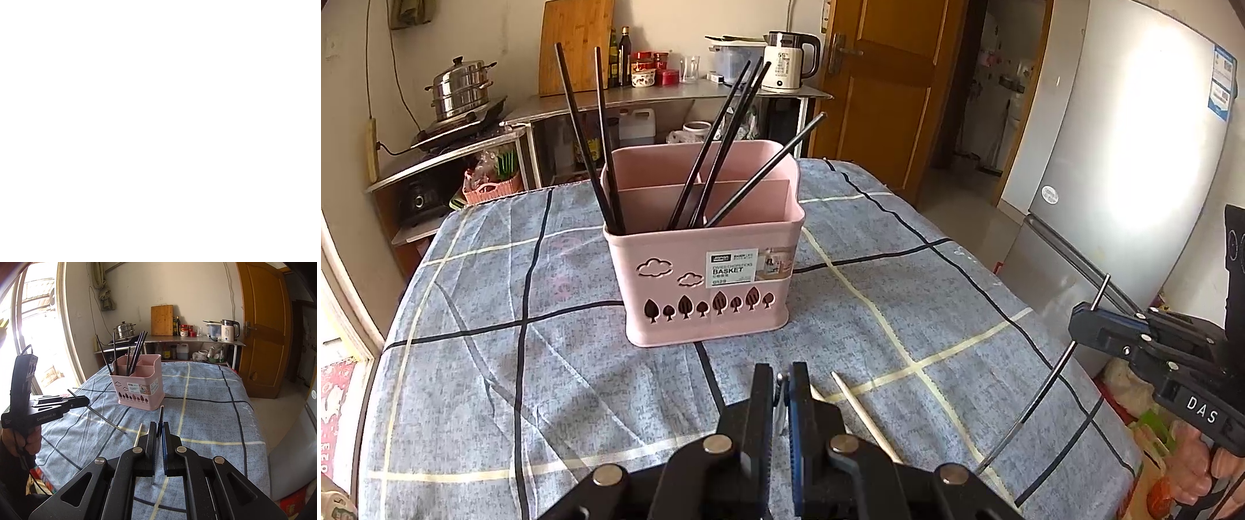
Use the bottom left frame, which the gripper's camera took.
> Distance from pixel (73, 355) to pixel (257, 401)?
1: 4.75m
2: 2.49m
2: 2.49m
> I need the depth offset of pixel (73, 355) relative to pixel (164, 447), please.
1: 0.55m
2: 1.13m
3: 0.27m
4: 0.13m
2: 1.13m
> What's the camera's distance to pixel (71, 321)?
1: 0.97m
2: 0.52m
1: 0.97m
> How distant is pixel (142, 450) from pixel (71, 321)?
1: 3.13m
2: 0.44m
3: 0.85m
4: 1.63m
4: 1.63m
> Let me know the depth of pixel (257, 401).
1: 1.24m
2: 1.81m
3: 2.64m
1: 1.24m
